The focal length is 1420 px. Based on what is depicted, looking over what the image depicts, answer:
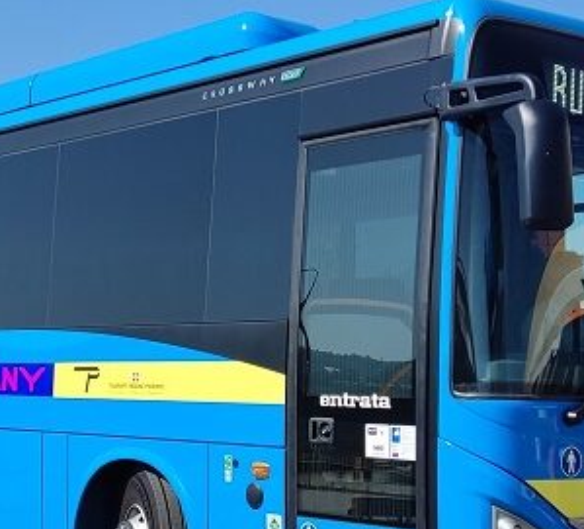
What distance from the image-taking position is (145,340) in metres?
8.47

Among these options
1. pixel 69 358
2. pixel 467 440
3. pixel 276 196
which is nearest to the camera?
pixel 467 440

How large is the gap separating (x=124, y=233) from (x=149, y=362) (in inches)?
36.0

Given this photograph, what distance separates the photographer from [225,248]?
26.2 feet

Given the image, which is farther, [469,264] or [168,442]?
[168,442]

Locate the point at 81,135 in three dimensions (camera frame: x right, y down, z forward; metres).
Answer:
(-1.39, -0.85, 9.44)

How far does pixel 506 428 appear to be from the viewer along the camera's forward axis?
6326 millimetres

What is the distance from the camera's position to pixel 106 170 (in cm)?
913

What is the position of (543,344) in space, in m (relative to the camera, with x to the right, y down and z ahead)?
(1.15, 0.37, 6.49)

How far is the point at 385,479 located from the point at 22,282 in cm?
387

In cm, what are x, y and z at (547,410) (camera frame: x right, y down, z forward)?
(116, 66, 643)

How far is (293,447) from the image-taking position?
725 cm

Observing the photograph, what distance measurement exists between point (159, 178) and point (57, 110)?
142 centimetres

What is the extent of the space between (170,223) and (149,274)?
0.34 m

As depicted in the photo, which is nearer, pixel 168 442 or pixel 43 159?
pixel 168 442

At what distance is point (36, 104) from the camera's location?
1013 cm

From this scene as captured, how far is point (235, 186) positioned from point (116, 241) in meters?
1.23

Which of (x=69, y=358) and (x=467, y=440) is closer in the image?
(x=467, y=440)

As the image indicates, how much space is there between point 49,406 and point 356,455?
306 cm

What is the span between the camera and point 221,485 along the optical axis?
25.4 feet

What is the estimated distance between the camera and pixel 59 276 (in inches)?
368

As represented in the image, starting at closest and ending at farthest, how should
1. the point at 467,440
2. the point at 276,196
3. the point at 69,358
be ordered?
the point at 467,440
the point at 276,196
the point at 69,358

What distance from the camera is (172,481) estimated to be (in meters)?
8.14
